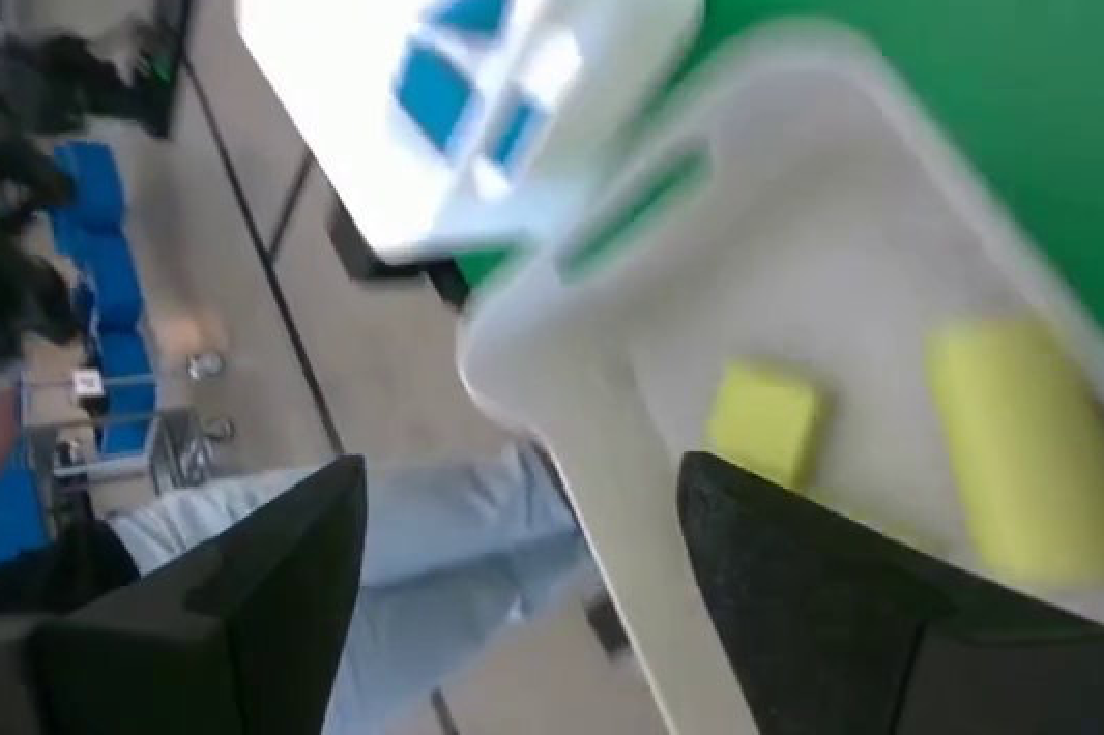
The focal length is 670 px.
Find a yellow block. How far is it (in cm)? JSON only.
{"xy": [1020, 415], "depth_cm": 15.1}
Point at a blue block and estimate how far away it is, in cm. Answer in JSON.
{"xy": [436, 90], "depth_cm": 31.8}
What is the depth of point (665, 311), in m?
0.25
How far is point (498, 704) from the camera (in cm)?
144.2
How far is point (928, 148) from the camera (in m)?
0.12
